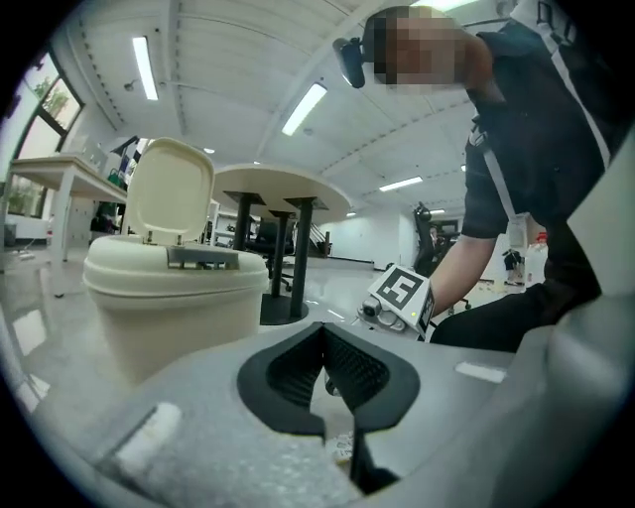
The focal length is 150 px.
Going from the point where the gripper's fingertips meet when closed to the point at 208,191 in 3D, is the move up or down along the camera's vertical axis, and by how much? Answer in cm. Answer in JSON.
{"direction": "up", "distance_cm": 19.0}

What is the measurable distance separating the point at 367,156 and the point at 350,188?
6.739ft

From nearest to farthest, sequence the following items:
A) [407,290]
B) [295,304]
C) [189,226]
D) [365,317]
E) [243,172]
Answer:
[407,290], [365,317], [189,226], [243,172], [295,304]

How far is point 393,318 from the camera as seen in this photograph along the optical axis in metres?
0.18

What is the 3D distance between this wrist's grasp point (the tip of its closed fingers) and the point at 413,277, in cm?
14.0

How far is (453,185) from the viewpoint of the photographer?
327.1 centimetres

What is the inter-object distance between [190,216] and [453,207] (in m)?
6.89

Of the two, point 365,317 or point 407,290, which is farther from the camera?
point 365,317

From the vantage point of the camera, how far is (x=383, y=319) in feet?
0.61

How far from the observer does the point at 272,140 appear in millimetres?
2884

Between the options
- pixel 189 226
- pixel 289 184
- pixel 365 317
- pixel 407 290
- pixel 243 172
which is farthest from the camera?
pixel 289 184

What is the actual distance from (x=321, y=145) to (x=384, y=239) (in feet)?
13.15

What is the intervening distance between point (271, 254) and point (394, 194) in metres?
4.99

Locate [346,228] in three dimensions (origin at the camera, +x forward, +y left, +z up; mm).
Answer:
(6642, -1225, 918)

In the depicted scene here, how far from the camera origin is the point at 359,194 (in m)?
5.32

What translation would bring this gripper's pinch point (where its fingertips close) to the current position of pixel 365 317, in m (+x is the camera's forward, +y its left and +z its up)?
(0.095, -0.060, -0.049)

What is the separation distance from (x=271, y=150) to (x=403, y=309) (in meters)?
4.21

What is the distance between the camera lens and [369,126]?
223.9 centimetres

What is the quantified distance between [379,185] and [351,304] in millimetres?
4327

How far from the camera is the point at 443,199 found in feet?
14.18

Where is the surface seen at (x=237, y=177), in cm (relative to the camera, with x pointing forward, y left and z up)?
(58.8, 36.8, 32.4)

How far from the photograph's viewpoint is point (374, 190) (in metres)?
4.81

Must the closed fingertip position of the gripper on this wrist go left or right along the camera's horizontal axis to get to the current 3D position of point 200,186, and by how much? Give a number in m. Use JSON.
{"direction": "left", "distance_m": 0.288}

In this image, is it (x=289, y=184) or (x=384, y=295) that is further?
(x=289, y=184)

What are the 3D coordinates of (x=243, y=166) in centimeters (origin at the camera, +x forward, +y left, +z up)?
(51.8, 30.4, 33.2)

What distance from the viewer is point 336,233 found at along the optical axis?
7026mm

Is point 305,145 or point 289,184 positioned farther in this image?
point 305,145
